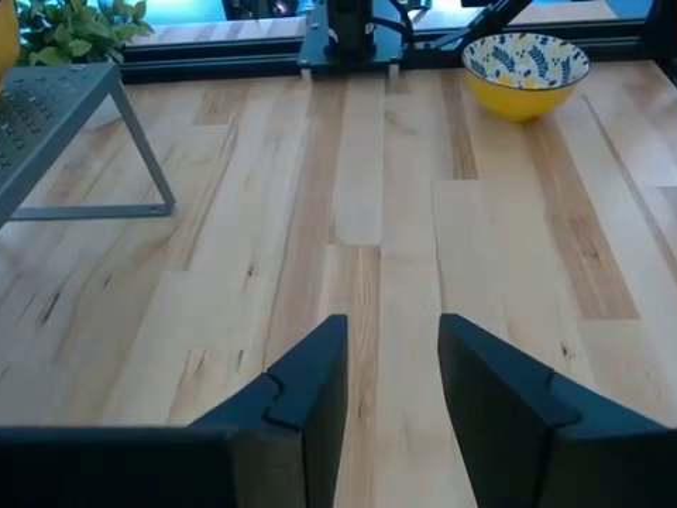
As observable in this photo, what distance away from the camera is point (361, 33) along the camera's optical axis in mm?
539

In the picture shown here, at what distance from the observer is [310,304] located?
0.34m

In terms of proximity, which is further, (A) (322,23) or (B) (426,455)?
(A) (322,23)

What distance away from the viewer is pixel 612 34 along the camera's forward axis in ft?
1.76

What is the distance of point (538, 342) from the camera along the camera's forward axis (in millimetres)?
295

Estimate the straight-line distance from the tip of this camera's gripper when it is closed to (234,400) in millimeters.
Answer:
51

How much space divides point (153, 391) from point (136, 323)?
6.1 cm

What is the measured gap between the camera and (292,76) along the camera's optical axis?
575 millimetres

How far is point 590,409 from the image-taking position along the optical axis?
0.06 metres

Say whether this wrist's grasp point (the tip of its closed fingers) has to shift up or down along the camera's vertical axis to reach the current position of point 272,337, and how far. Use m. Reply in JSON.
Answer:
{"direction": "down", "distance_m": 0.038}

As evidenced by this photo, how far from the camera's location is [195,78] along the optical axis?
1.938 feet

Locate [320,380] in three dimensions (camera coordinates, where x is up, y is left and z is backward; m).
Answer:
(-0.020, 0.003, -0.072)

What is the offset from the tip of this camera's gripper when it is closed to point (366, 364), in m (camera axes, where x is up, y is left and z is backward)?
(-0.052, -0.004, -0.190)

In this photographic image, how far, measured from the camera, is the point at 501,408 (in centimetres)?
7.0

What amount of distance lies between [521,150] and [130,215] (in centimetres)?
37.2

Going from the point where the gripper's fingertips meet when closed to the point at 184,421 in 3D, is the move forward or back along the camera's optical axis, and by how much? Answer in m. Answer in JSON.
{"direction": "forward", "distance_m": 0.176}

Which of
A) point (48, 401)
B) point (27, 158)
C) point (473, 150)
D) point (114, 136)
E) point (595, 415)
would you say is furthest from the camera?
point (114, 136)

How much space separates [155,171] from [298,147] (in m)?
0.14

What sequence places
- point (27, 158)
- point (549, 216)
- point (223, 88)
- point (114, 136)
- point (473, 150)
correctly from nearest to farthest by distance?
point (27, 158), point (549, 216), point (473, 150), point (114, 136), point (223, 88)

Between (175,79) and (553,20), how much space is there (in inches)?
19.70

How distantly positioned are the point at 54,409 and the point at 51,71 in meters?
0.23

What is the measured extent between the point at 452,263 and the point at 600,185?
16.1cm

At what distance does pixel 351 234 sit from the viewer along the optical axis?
380 millimetres

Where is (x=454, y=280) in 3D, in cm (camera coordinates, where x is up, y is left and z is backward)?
(-1.9, -8.7, -33.7)

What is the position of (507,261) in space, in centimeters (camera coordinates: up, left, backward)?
(-0.6, -12.8, -34.3)
